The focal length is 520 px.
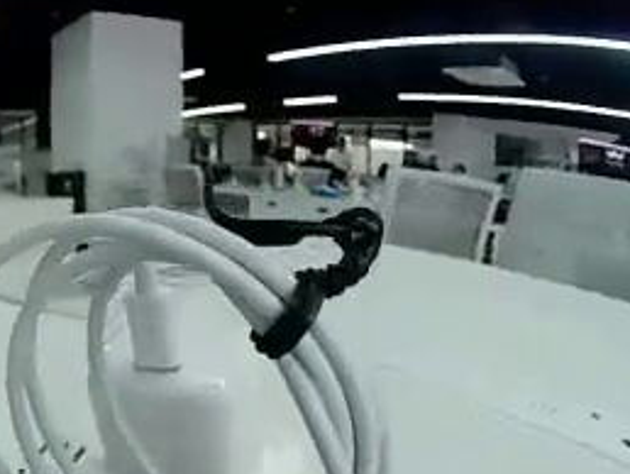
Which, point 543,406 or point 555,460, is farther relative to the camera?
point 543,406

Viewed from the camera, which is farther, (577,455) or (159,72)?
(159,72)

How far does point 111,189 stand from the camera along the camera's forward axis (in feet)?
13.930

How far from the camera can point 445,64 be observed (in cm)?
501.9

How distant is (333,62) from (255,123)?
3.546 feet

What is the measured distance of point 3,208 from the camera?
188.6 cm

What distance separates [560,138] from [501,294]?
15.175 ft

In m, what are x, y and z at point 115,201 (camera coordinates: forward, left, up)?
(4.272, 1.701, 0.350)

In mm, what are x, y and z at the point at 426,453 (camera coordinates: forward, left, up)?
(223, -56, -95)

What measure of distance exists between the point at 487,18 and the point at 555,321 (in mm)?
4301

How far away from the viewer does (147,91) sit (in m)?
4.463

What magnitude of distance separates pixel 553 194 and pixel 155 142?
395.8cm

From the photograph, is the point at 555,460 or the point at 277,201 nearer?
the point at 555,460

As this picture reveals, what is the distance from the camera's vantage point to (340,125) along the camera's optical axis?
5.412 meters

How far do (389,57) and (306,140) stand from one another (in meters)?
1.274

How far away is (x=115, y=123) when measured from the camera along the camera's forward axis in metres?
4.273

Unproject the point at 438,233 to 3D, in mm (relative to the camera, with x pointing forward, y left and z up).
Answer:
(1734, -422, 27)

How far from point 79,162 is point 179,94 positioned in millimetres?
1147

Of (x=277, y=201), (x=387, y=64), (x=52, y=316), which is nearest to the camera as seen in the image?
(x=52, y=316)

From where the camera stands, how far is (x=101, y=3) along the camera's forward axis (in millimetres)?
4257

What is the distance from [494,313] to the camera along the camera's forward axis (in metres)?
0.540

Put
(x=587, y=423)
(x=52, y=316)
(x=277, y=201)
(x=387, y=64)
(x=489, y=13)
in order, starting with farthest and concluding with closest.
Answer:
(x=387, y=64) > (x=489, y=13) > (x=277, y=201) > (x=52, y=316) > (x=587, y=423)

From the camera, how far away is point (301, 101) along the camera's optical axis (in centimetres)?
541.6
